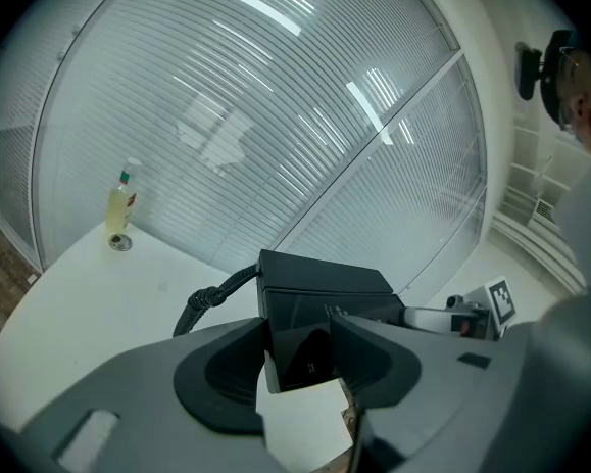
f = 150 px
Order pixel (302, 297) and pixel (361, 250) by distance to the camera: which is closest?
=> That's pixel (302, 297).
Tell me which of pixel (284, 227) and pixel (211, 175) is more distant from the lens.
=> Pixel (284, 227) lies farther out.
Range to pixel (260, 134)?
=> Around 382 millimetres.
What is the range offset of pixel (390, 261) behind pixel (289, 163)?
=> Estimated 369 millimetres.
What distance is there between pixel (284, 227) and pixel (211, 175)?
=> Close to 290 millimetres.
